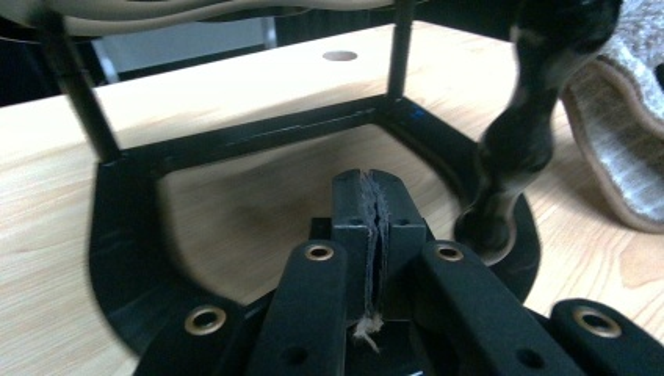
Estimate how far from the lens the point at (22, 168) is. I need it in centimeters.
It's about 26.4 centimetres away.
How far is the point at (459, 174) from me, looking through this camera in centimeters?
Roughly 24.3 centimetres.
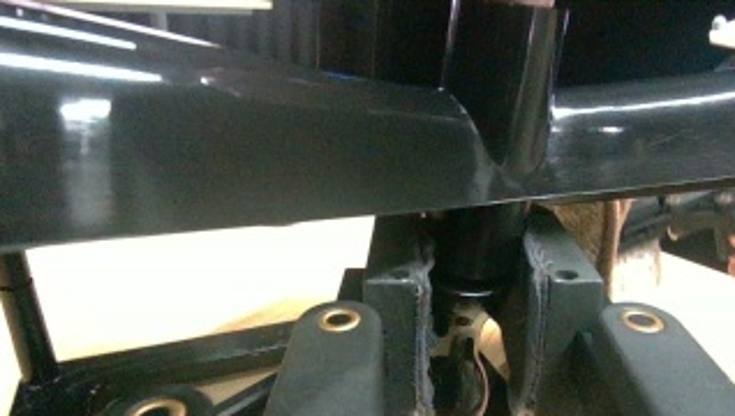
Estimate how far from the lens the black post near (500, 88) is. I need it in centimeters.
It's about 7.7 centimetres away.
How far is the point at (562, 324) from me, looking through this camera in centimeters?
Roughly 7.6 centimetres.
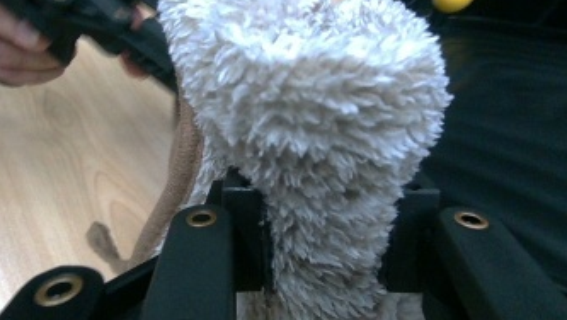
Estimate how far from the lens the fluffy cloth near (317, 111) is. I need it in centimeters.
It's about 6.8 centimetres away.
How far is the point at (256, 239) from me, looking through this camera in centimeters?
Roughly 7.8 centimetres.
